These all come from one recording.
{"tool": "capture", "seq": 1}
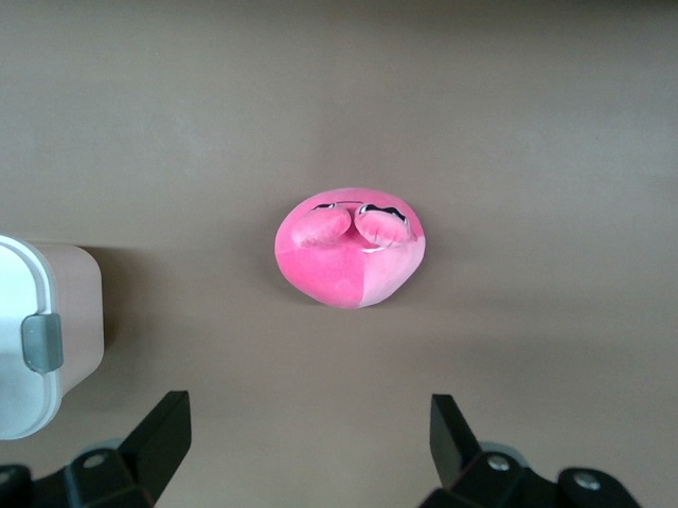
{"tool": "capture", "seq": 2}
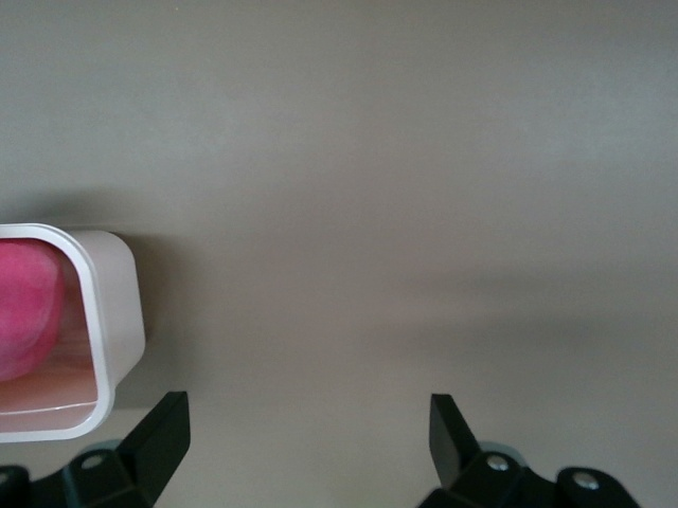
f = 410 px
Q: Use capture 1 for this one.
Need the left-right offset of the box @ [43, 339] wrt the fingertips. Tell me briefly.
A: Roughly 31.5 cm left for the box @ [43, 339].
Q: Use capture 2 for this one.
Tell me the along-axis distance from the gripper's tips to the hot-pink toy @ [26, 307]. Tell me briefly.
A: Around 27.5 cm forward.
